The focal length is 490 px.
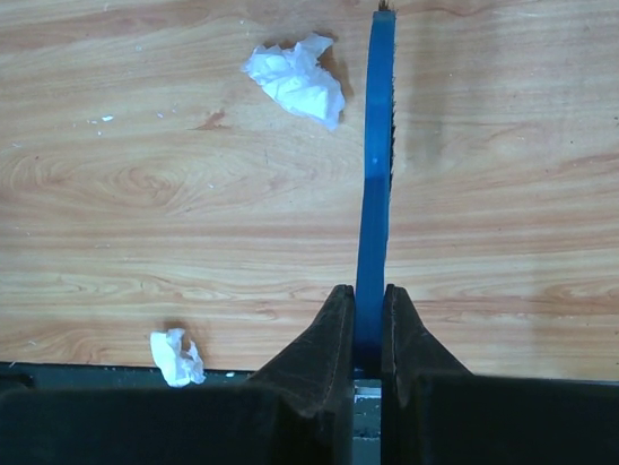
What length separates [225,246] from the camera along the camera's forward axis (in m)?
0.352

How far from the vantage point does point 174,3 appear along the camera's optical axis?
0.285 m

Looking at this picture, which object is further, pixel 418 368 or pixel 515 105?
pixel 515 105

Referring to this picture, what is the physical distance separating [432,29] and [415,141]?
0.062 m

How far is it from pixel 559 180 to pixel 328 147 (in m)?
0.139

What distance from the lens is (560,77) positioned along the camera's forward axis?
0.795 ft

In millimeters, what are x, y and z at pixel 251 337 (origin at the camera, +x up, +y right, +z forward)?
(-82, -44, 386)

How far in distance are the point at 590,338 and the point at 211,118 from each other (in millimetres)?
287

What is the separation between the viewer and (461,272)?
31.0 cm

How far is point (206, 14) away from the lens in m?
0.282

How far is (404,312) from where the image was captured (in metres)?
0.112

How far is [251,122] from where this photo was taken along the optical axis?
30.5cm

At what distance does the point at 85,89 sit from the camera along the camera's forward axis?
1.070 feet

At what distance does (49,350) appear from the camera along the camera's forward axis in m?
0.458

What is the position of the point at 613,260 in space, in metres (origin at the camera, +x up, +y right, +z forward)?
(-0.017, 0.188, 0.278)

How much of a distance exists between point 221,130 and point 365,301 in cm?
22.3

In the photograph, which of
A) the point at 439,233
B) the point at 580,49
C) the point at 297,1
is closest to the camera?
the point at 580,49

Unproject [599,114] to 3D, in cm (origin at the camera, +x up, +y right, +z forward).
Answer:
(6.4, 15.7, 24.5)

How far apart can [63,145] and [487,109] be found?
28.0 centimetres

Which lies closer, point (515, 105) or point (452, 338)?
point (515, 105)

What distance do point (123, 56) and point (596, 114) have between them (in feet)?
0.910

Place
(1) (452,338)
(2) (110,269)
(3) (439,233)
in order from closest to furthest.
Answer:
(3) (439,233)
(1) (452,338)
(2) (110,269)

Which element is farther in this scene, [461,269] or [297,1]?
[461,269]
